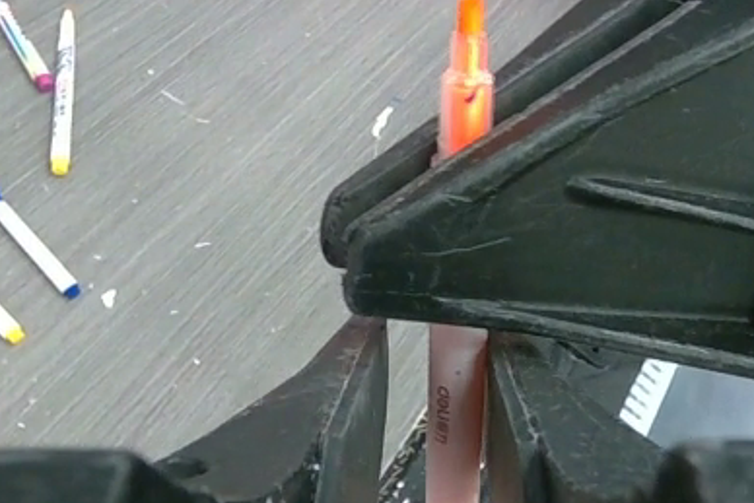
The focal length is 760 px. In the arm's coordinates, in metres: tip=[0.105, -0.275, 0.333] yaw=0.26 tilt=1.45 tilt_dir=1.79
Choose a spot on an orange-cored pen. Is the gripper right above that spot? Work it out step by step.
Orange-cored pen: pixel (455, 348)
Where the gripper would land: (430, 326)
Offset right in the picture ≈ -0.003 m
Offset up in the picture ≈ -0.013 m
Picture right, in the arm's axes = (cos(yaw), sin(yaw)) = (cos(0.26), sin(0.26)) = (0.966, 0.257)
Picture up, in the arm's axes = (-sin(yaw), cos(yaw)) = (-0.257, 0.966)
Move = offset right * picture right + offset up * picture up = -0.003 * (0.966, 0.257) + (-0.013) * (-0.257, 0.966) = (0.000, -0.013) m
Goal = tip + move = (0.105, -0.275) + (0.000, -0.013) = (0.105, -0.288) m
Length of the move = sqrt(0.000^2 + (-0.013)^2) = 0.013 m
Lined up (within 0.02 m)? 0.013 < 0.02, so yes
